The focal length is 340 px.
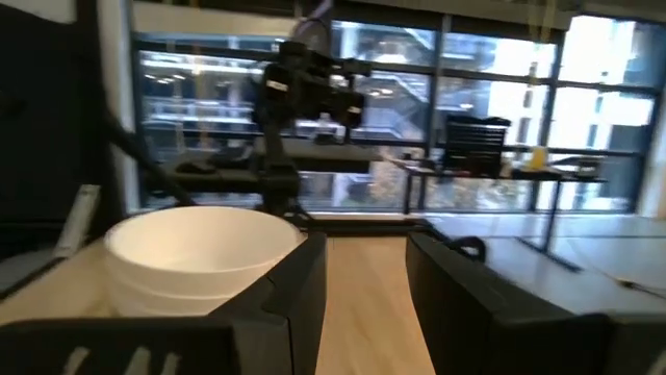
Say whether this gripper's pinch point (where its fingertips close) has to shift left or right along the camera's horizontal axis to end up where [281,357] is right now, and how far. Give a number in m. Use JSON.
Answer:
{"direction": "left", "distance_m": 0.020}

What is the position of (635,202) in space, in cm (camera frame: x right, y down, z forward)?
(419.1, 20.0, 474.4)

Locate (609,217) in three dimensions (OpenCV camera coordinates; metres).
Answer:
(3.821, 0.407, 4.742)

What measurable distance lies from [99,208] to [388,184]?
10.566 feet

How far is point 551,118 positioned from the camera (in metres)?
4.301

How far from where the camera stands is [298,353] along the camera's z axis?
6.4cm

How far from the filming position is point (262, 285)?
0.227 feet

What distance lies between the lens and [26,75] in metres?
2.349

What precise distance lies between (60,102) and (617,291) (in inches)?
175.62

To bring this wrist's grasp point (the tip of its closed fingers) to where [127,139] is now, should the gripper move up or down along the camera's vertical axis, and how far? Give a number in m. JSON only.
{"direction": "up", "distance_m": 0.119}

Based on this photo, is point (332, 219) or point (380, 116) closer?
point (332, 219)

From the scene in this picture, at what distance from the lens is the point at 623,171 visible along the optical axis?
4.625 meters

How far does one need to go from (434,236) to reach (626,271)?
3.224 m

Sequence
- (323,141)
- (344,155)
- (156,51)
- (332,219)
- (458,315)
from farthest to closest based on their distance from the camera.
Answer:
1. (156,51)
2. (323,141)
3. (344,155)
4. (332,219)
5. (458,315)

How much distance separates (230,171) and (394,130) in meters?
2.987

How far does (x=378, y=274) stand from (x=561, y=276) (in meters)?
2.925

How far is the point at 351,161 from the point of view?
47.65 inches

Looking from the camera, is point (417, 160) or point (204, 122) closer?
point (417, 160)

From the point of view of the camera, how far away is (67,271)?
547mm

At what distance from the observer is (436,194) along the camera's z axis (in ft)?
13.078

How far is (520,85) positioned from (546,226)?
1756mm

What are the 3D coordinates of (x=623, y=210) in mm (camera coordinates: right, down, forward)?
(4037, 319, 4753)

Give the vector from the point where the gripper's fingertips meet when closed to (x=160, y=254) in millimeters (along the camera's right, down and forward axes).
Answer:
(-186, 46, 220)

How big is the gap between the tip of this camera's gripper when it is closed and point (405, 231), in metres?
0.753

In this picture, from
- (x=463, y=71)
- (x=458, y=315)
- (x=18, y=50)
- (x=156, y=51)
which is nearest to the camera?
(x=458, y=315)

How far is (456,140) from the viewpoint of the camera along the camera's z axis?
8.134 feet
